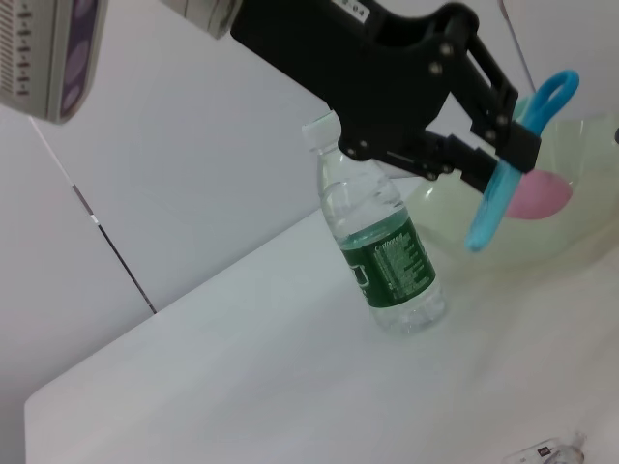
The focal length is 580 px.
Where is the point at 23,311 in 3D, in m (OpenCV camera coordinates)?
(-0.390, 0.105, 0.790)

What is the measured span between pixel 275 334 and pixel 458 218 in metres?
0.214

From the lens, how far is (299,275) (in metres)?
0.709

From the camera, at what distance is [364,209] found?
1.398ft

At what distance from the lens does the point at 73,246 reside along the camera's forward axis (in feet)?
2.657

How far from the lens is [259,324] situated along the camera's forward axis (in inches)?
24.53

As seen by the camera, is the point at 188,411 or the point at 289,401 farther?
the point at 188,411

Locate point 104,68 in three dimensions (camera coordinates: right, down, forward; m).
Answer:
(-0.285, -0.224, 0.799)

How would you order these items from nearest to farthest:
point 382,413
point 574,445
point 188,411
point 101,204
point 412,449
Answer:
1. point 574,445
2. point 412,449
3. point 382,413
4. point 188,411
5. point 101,204

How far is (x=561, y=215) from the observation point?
412 millimetres

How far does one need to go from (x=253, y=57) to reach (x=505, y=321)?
2.038ft

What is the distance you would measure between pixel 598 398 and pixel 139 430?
1.256ft

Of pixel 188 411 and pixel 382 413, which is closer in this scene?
pixel 382 413

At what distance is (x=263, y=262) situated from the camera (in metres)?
0.829

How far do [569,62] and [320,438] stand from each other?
42.1 centimetres

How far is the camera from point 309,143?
42.7cm

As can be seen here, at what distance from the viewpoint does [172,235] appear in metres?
0.866

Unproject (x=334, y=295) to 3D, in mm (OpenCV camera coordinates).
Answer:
(19, 64, 600)

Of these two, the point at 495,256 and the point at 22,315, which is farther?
the point at 22,315

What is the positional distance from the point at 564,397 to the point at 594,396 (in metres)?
0.015

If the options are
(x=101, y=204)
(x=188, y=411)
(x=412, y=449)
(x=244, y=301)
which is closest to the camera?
(x=412, y=449)

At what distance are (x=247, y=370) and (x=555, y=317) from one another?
0.273 m

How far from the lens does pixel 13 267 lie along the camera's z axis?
78.0 centimetres
